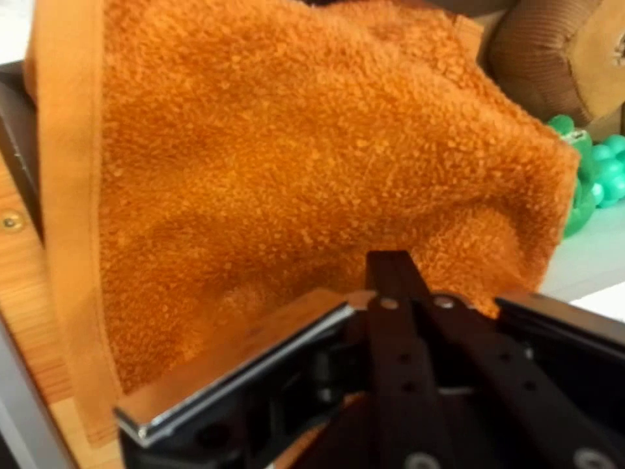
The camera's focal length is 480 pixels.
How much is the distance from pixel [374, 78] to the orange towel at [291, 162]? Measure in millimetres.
36
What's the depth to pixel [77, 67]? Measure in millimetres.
130
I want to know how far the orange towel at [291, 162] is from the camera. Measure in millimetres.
153
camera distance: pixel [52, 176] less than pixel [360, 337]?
no
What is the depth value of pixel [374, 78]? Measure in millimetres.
145
